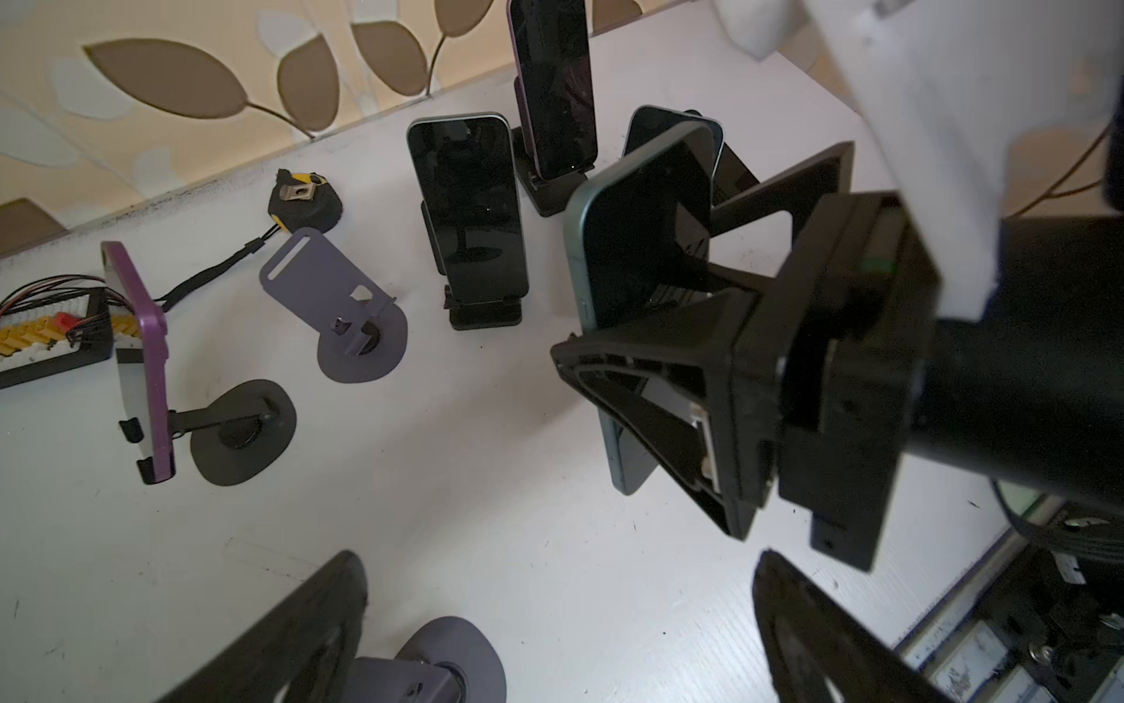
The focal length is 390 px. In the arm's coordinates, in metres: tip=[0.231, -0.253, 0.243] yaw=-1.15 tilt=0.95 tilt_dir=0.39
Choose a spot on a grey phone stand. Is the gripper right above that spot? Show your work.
Grey phone stand: at (310, 276)
Going straight down, the gripper lands at: (544, 572)
Error right in the picture ≈ -0.181 m
Error up in the picture ≈ 0.186 m
Picture right, in the arm's axes = (cos(yaw), sin(yaw)) = (cos(-1.15), sin(-1.15)) = (0.408, -0.913)
Picture up, in the arm's axes = (-sin(yaw), cos(yaw)) = (0.913, 0.408)
Move = error right × picture right + error up × picture up = -0.181 × (0.408, -0.913) + 0.186 × (0.913, 0.408) = (0.096, 0.241) m
Target = tip + move = (0.231, -0.253) + (0.096, 0.241) = (0.327, -0.012) m
Length of the move = √(0.096² + 0.241²) = 0.259 m
Lined up (within 0.02 m)? 0.259 ≥ 0.02, so no
